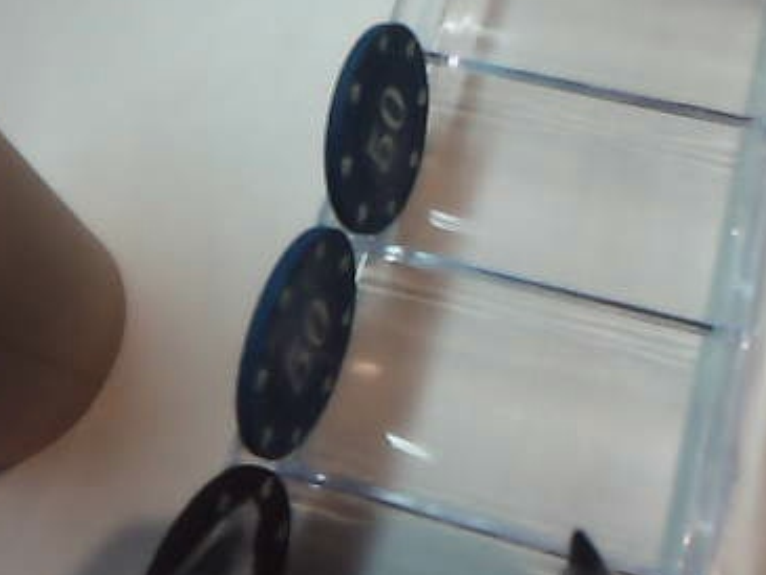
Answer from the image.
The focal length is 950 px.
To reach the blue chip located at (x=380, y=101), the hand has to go left.
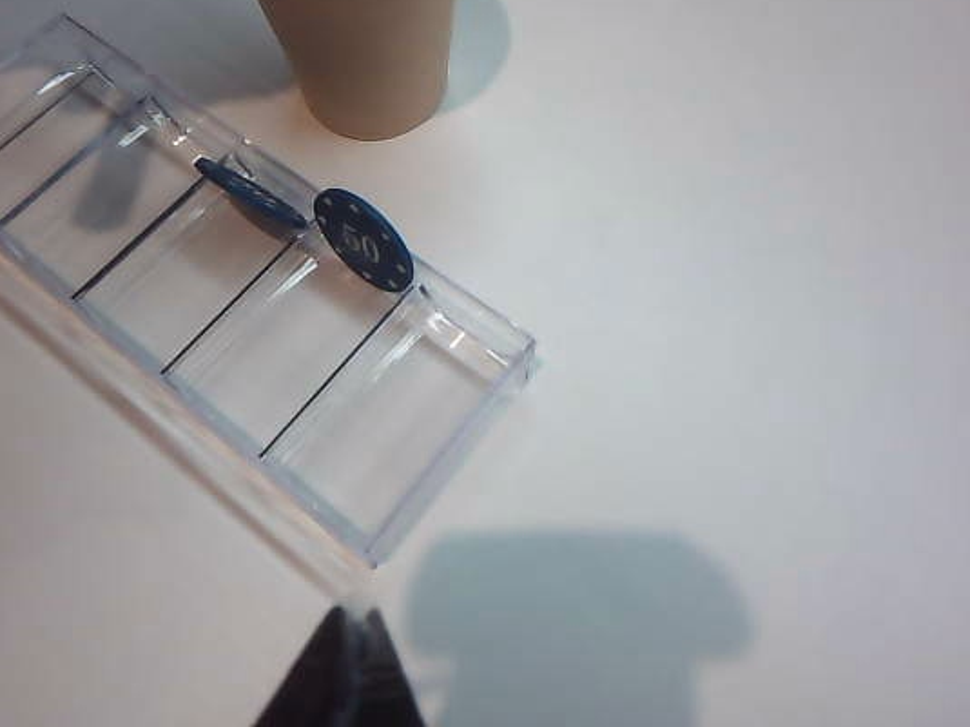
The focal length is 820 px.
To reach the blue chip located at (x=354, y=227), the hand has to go left.
